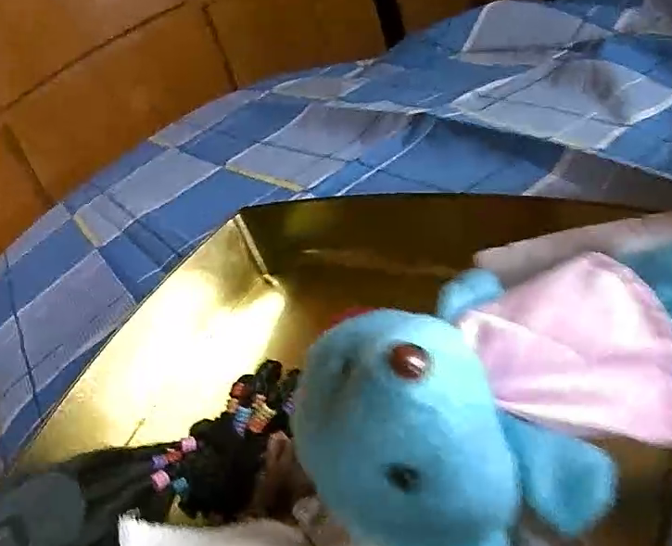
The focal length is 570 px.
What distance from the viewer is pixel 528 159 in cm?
39.2

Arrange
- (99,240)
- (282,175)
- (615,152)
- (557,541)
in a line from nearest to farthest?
1. (557,541)
2. (615,152)
3. (282,175)
4. (99,240)

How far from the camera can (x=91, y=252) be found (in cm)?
54.9

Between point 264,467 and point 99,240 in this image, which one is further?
point 99,240

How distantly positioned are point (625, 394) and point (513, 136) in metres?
0.33

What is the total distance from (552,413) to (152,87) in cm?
94.0

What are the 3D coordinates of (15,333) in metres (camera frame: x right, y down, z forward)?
(-0.308, 0.036, 0.483)

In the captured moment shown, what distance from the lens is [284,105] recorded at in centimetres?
70.2

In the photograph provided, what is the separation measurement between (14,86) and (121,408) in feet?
2.34

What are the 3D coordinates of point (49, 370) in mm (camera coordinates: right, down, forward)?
(-225, 60, 400)

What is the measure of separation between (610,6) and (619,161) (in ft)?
1.44

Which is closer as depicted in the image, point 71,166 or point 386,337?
point 386,337

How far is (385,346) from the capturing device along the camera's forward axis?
0.417ft

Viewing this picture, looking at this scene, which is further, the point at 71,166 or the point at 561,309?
the point at 71,166

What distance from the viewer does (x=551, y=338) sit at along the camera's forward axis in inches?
5.59

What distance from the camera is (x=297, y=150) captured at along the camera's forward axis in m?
0.55

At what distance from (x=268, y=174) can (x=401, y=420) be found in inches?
17.05

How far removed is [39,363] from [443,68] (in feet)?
1.74

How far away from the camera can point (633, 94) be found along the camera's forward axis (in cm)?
43.9

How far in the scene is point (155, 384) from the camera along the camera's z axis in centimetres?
31.7

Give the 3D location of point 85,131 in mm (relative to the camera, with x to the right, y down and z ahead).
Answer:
(-410, -253, 858)

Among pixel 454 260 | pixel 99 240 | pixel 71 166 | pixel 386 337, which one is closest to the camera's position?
pixel 386 337

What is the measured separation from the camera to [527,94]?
1.640ft
